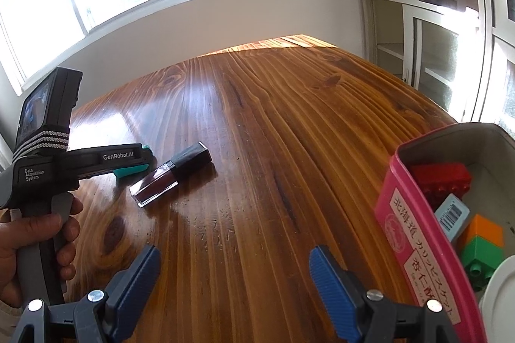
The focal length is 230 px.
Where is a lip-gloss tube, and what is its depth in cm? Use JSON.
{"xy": [195, 157], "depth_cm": 23.4}
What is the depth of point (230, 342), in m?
0.123
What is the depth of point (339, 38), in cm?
108.2
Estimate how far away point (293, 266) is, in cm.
15.0
